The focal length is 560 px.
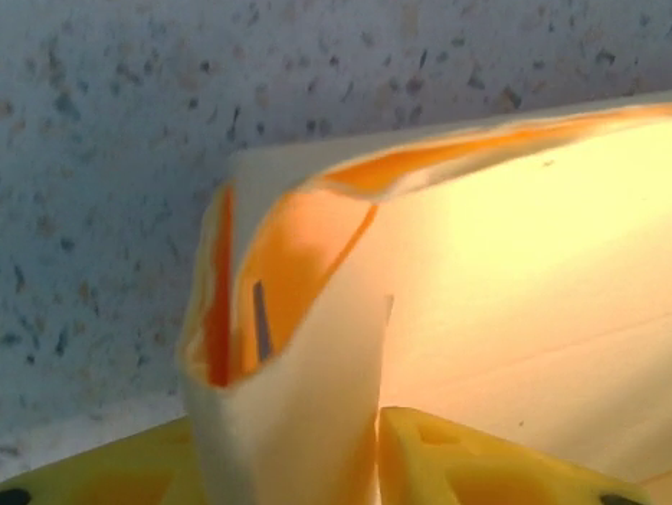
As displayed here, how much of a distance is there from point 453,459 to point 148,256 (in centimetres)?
5.8

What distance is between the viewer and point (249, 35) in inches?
3.57

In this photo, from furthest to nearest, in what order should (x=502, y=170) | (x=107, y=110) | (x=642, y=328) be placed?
1. (x=642, y=328)
2. (x=502, y=170)
3. (x=107, y=110)

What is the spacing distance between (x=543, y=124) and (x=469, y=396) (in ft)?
0.189

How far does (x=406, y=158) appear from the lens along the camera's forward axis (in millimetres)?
97

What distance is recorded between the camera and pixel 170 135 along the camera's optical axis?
91 millimetres

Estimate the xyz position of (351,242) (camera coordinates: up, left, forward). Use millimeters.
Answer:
(2, -3, 97)

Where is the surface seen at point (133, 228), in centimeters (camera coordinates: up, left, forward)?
(0.4, 3.4, 9.3)

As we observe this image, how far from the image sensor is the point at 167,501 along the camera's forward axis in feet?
0.202

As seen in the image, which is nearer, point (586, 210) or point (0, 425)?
point (0, 425)

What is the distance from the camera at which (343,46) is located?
0.096 meters

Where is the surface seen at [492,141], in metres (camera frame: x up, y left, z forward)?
(0.021, -0.029, 0.106)

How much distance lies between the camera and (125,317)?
0.097 metres

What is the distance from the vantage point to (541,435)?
0.131 m

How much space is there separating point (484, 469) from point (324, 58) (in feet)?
0.224

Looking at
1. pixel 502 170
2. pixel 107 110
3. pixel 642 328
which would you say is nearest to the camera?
pixel 107 110

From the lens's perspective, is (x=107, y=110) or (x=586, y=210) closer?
(x=107, y=110)

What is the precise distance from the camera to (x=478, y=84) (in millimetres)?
106

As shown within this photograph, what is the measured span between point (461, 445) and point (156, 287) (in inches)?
2.20

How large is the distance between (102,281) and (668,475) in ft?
0.486

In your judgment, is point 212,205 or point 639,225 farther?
point 639,225

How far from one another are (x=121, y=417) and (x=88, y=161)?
4.7 cm

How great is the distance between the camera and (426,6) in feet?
0.324
